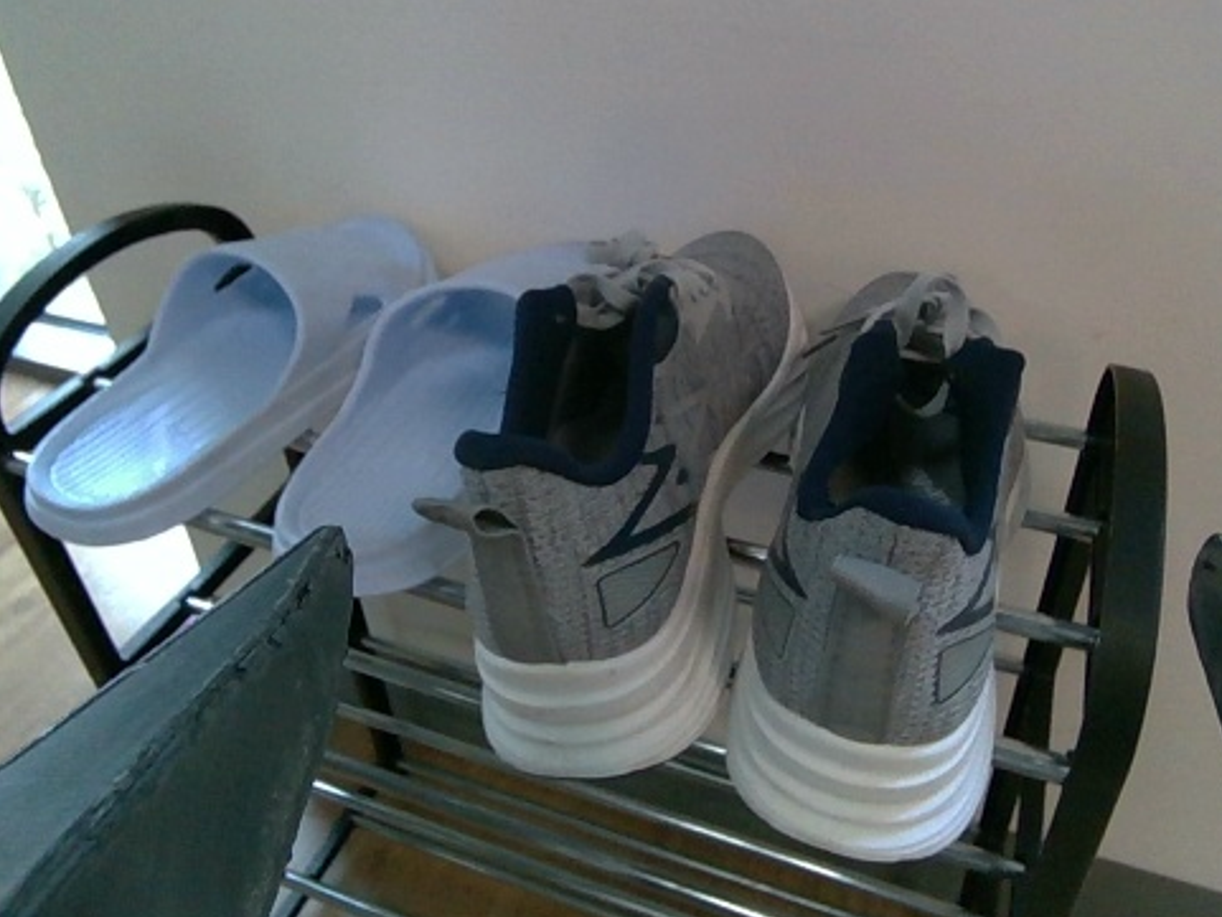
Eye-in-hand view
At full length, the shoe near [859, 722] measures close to seven inches.
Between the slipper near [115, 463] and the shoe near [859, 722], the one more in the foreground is the shoe.
